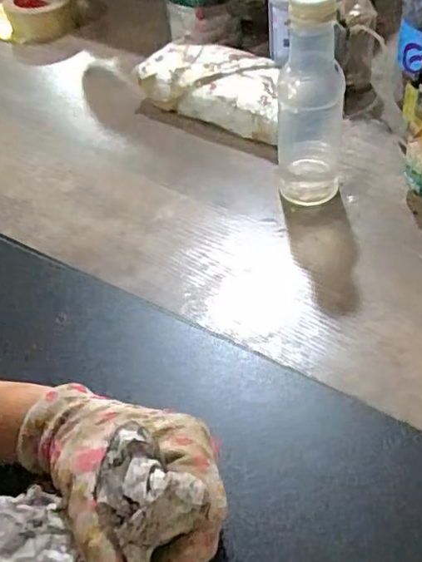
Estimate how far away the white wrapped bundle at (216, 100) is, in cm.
75.8
